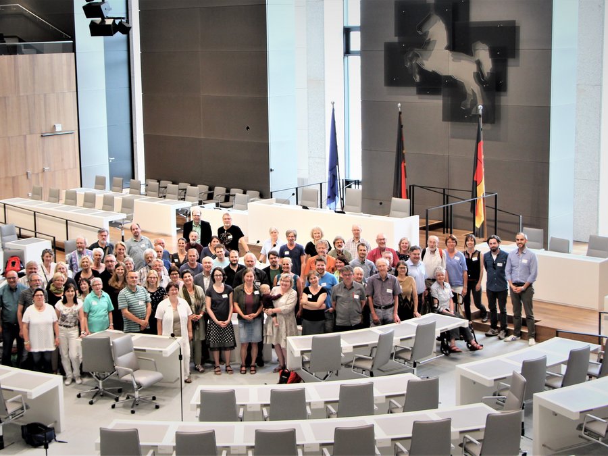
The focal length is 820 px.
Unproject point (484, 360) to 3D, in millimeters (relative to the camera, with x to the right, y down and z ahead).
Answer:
(1870, 1378, 8662)

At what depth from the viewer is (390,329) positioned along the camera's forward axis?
9716 millimetres

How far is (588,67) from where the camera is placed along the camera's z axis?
1671cm

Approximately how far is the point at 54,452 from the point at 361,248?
4562mm

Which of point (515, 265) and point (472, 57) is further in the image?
point (472, 57)

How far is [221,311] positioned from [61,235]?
827 cm

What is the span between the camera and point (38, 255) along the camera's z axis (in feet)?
47.9

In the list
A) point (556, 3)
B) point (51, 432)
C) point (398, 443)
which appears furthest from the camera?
point (556, 3)

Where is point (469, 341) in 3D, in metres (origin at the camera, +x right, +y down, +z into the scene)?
(2.11, 1.45, 10.63)

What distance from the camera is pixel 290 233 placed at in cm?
1109

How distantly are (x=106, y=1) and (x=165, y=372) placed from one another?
16.2 meters

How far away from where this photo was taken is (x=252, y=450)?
680 centimetres

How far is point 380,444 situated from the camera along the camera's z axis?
6.96 m

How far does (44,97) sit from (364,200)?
9175mm

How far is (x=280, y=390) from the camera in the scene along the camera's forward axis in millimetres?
7604

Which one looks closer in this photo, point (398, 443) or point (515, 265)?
point (398, 443)

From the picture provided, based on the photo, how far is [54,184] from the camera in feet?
72.8

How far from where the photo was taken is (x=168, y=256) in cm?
1177

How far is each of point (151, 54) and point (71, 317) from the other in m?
13.2

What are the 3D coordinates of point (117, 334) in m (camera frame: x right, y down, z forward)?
(-2.13, 1.23, 9.35)

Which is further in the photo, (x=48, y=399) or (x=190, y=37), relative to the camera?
(x=190, y=37)

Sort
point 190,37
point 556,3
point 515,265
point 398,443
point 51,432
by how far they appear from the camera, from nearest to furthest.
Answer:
point 398,443
point 51,432
point 515,265
point 556,3
point 190,37

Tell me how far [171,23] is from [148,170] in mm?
3914
